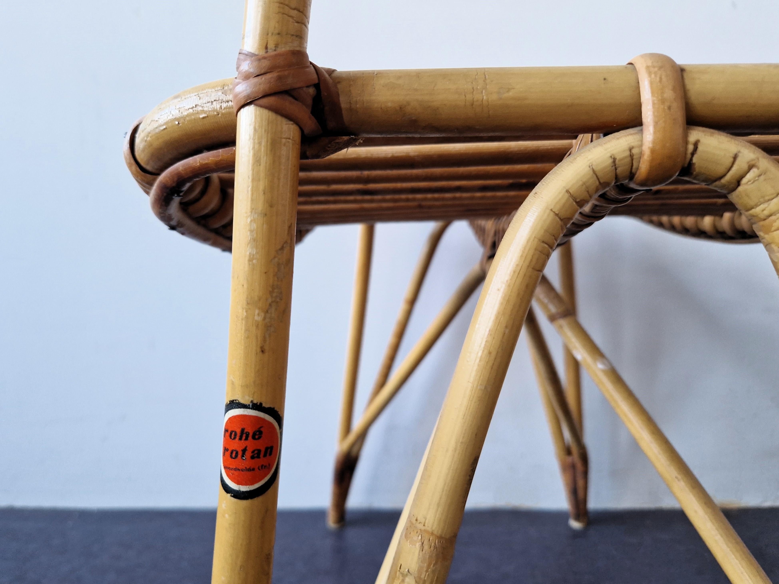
What width must the gripper clear to close on the leather-colored strap wrapping at [660, 120]? Reply in plain English.
Answer:
Edge to edge, the leather-colored strap wrapping at [660, 120] spans 17 millimeters.
What's the 3D distance the rattan lashing knot at [294, 97] to the red and white sticker at [250, 449]? Reply in plain English.
Answer:
The real-world distance between the rattan lashing knot at [294, 97] and the red and white sticker at [250, 449] is approximately 133 millimeters.
What's your best estimate of how long the red and white sticker is? Reply in plain English.
Answer:
End to end, the red and white sticker spans about 36 millimeters.
Estimate the real-world distance between the bamboo leg at [381, 378] and the leather-colored strap wrapping at [660, 120]. Reply in plain English.
Answer:
A string stretched from the bamboo leg at [381, 378] to the leather-colored strap wrapping at [660, 120] would measure 486 millimeters.
Report the longest visible dimension of the rattan lashing knot. Reply in plain English.
Answer:
The actual length of the rattan lashing knot is close to 55 millimeters.
